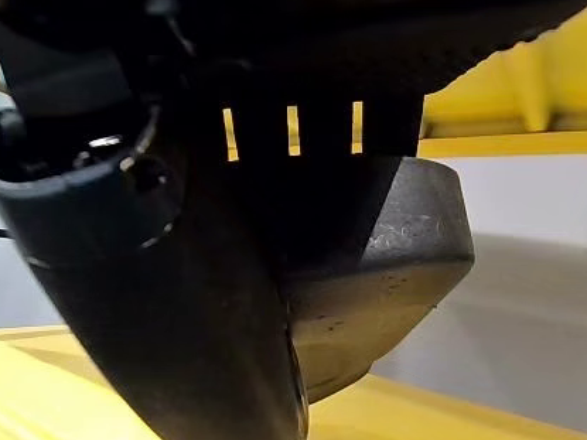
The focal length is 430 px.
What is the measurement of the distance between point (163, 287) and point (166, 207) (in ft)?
0.039

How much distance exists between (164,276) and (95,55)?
0.029m

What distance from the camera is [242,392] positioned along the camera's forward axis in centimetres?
7.4

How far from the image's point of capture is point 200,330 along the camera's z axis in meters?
0.064

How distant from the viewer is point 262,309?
70mm

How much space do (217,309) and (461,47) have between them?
0.050m

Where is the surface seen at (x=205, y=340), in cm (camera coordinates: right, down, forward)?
(-1.4, 1.9, 6.5)

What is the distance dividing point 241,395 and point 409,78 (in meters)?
0.059

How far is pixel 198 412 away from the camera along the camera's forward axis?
2.92 inches

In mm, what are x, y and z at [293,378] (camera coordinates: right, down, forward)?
(0, 32, 83)

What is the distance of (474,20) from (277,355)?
59 millimetres

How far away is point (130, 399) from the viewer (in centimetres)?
7.1

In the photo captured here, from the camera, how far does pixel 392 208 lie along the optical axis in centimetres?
8.0

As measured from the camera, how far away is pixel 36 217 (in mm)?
52

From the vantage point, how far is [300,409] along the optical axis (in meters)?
0.092

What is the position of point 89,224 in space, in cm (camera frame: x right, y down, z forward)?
(-2.6, 0.1, 5.3)

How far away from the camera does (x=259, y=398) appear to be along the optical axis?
7.7 centimetres
